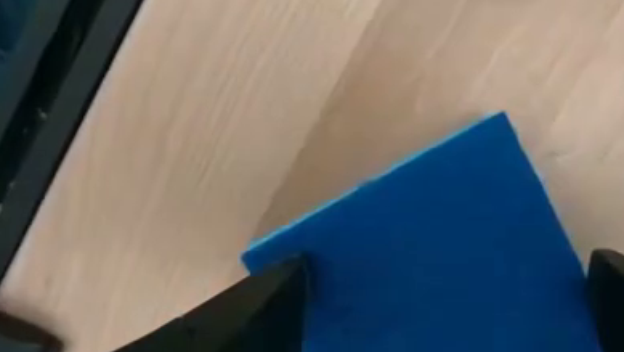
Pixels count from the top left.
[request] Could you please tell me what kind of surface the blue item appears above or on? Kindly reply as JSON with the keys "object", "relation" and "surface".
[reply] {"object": "blue item", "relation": "above or on", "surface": "light wood-grain surface"}
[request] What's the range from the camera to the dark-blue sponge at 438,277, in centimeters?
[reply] 9.9 centimetres.
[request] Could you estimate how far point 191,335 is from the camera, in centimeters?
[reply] 7.1 centimetres.
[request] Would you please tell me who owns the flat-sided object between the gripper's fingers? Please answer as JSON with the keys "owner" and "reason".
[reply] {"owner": null, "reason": "I can't tell who owns it from the photo."}
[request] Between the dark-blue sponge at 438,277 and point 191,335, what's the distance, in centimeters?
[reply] 4.9 centimetres.
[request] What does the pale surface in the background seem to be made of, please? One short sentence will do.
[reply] It seems to be made of wood or a wood-look laminate.
